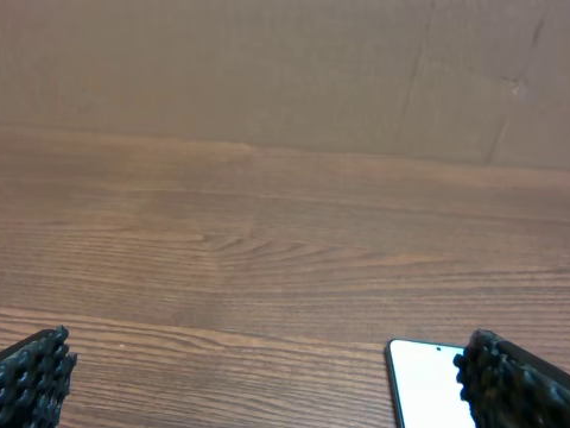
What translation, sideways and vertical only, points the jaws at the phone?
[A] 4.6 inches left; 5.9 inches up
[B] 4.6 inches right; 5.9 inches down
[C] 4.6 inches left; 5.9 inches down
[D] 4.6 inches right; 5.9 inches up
[B]

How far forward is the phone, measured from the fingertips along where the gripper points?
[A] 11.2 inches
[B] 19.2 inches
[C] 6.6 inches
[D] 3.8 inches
[D]

